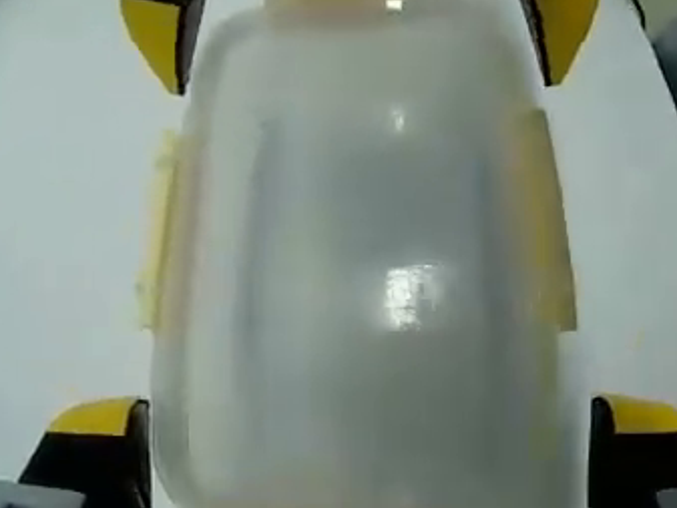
Depth to the spot at (119, 205), please.
a. 78 mm
b. 214 mm
c. 129 mm
d. 355 mm
b. 214 mm
Depth to the spot at (95, 209), please.
a. 217 mm
b. 77 mm
c. 130 mm
a. 217 mm
Depth to the spot at (81, 49), please.
a. 417 mm
b. 664 mm
c. 262 mm
d. 164 mm
c. 262 mm
Depth to the spot at (463, 33), please.
a. 98 mm
b. 201 mm
b. 201 mm
Depth to the spot at (424, 446), please.
a. 51 mm
b. 90 mm
c. 159 mm
d. 29 mm
c. 159 mm
Depth to the spot at (382, 284), please.
a. 178 mm
b. 346 mm
c. 673 mm
d. 1308 mm
a. 178 mm
Find the distance between the spot at (181, 492) and the camera.
a. 117 mm
b. 80 mm
c. 55 mm
d. 172 mm
d. 172 mm
